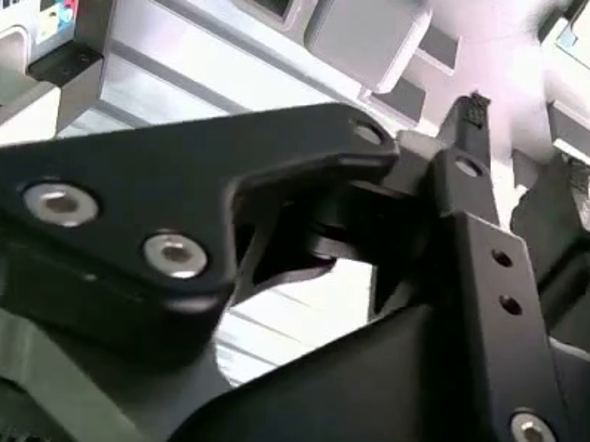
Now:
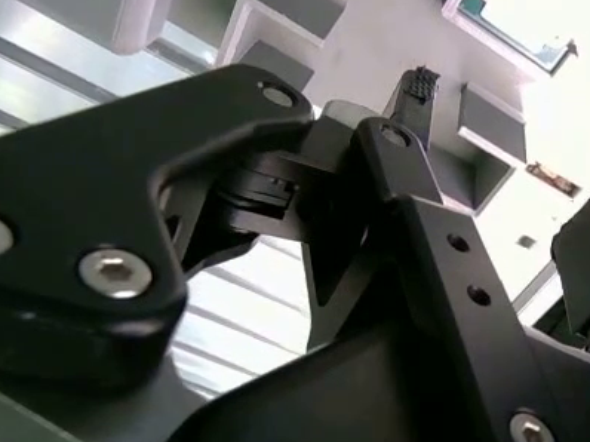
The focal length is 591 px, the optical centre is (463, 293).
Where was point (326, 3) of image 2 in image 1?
[444, 37]
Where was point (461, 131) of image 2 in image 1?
[556, 142]
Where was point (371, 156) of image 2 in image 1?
moved
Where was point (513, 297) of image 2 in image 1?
hidden
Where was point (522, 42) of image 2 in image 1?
out of view
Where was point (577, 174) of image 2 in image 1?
out of view
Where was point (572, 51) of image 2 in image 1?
out of view
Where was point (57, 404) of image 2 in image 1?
on the gripper
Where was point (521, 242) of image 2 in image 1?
hidden
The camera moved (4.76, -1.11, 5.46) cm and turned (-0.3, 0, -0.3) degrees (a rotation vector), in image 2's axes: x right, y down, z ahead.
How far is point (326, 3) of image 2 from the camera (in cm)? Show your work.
Same point in image 1: (444, 37)
Lens distortion: small
Corrected for the turn = (444, 37) rotated by (0.3, 0, 0.3) degrees = (445, 33)
Shift in x = 445 - 326 = 119 px
Pixels from centre = 445 - 463 = -18 px
Depth = (focal length * move right - pixels from centre * move ahead) / shift = (591 * 4.76 - (-18) * 5.46) / 119 = (2813.16 - (-98.28)) / 119 = 2911.44 / 119 = 24.5 cm
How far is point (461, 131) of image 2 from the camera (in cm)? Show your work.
Same point in image 1: (556, 142)
Lens distortion: small
Corrected for the turn = (556, 142) rotated by (0.3, 0, 0.3) degrees = (557, 139)
Shift in x = 557 - 461 = 96 px
Pixels from centre = 557 - 463 = 94 px
Depth = (focal length * move right - pixels from centre * move ahead) / shift = (591 * 4.76 - 94 * 5.46) / 96 = (2813.16 - 513.24) / 96 = 2299.92 / 96 = 24.0 cm
